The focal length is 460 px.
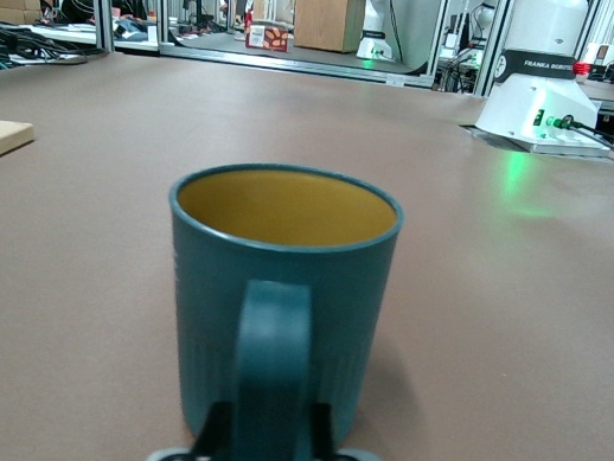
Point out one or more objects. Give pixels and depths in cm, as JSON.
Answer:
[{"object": "cup", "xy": [285, 283], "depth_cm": 12.2}]

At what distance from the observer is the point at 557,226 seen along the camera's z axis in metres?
0.452

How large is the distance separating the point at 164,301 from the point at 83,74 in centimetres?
93.0

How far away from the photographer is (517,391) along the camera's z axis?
8.77 inches

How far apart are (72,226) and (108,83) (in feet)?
2.305

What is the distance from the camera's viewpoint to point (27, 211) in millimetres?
348

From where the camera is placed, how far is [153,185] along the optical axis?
42.8cm

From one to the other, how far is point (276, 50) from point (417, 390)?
247.6 centimetres

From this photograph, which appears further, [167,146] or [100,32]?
[100,32]

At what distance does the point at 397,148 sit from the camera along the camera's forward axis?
68.7cm

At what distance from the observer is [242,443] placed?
0.115 m

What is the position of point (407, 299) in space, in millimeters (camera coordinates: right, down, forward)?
(64, 44, 293)

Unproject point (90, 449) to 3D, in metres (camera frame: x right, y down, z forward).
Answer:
(-0.081, 0.082, 0.165)

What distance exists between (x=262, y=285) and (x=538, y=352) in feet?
0.664

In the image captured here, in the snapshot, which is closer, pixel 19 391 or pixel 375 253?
pixel 375 253

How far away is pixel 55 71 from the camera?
99.5 cm

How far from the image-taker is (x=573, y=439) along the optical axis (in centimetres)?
19.8
